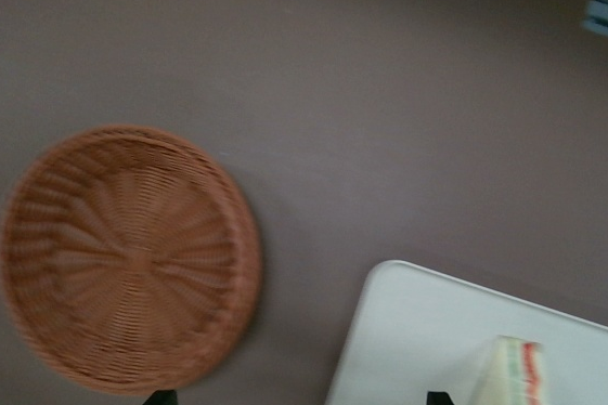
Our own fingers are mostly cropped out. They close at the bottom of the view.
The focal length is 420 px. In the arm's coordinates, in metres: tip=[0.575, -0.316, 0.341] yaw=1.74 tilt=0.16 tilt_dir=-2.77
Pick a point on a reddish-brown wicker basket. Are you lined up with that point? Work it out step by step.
Reddish-brown wicker basket: at (126, 257)
Going straight down, the gripper lands at: (334, 302)
Gap right in the image ≈ -0.247 m
Gap up in the image ≈ 0.056 m
Image right, in the arm's axes = (cos(yaw), sin(yaw)) = (cos(1.74), sin(1.74)) = (-0.168, 0.986)
Image up, in the arm's axes = (-sin(yaw), cos(yaw)) = (-0.986, -0.168)
Move = gap right * image right + gap up * image up = -0.247 * (-0.168, 0.986) + 0.056 * (-0.986, -0.168) = (-0.014, -0.253) m
New position = tip + move = (0.575, -0.316) + (-0.014, -0.253) = (0.561, -0.569) m
Distance to move = sqrt((-0.014)^2 + (-0.253)^2) = 0.253 m
Lined up (within 0.02 m)? 0.253 >= 0.02, so no
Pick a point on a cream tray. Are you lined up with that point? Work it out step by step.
Cream tray: at (421, 343)
Going straight down, the gripper lands at: (334, 302)
Gap right in the image ≈ 0.103 m
Gap up in the image ≈ -0.050 m
Image right, in the arm's axes = (cos(yaw), sin(yaw)) = (cos(1.74), sin(1.74)) = (-0.168, 0.986)
Image up, in the arm's axes = (-sin(yaw), cos(yaw)) = (-0.986, -0.168)
Move = gap right * image right + gap up * image up = 0.103 * (-0.168, 0.986) + (-0.050) * (-0.986, -0.168) = (0.032, 0.110) m
New position = tip + move = (0.575, -0.316) + (0.032, 0.110) = (0.607, -0.206) m
Distance to move = sqrt(0.032^2 + 0.110^2) = 0.115 m
Lined up (within 0.02 m)? 0.115 >= 0.02, so no
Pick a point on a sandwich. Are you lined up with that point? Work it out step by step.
Sandwich: at (515, 400)
Going straight down, the gripper lands at: (334, 302)
Gap right in the image ≈ 0.198 m
Gap up in the image ≈ -0.104 m
Image right, in the arm's axes = (cos(yaw), sin(yaw)) = (cos(1.74), sin(1.74)) = (-0.168, 0.986)
Image up, in the arm's axes = (-sin(yaw), cos(yaw)) = (-0.986, -0.168)
Move = gap right * image right + gap up * image up = 0.198 * (-0.168, 0.986) + (-0.104) * (-0.986, -0.168) = (0.069, 0.213) m
New position = tip + move = (0.575, -0.316) + (0.069, 0.213) = (0.644, -0.103) m
Distance to move = sqrt(0.069^2 + 0.213^2) = 0.224 m
Lined up (within 0.02 m)? 0.224 >= 0.02, so no
